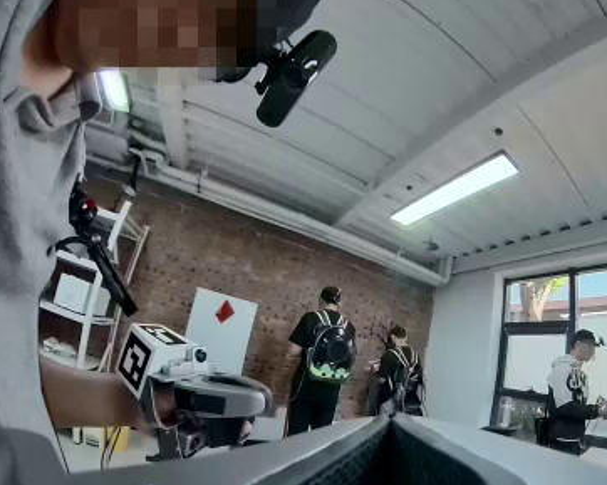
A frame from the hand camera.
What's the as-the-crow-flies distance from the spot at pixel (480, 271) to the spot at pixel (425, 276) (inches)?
31.1 in.
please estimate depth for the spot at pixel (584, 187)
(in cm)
125.1 cm.
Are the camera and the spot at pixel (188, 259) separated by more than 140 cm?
Yes.
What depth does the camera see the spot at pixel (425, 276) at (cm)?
319.3 cm.
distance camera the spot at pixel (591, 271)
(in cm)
153.1 cm.
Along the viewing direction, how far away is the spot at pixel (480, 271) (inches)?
110.8 in.
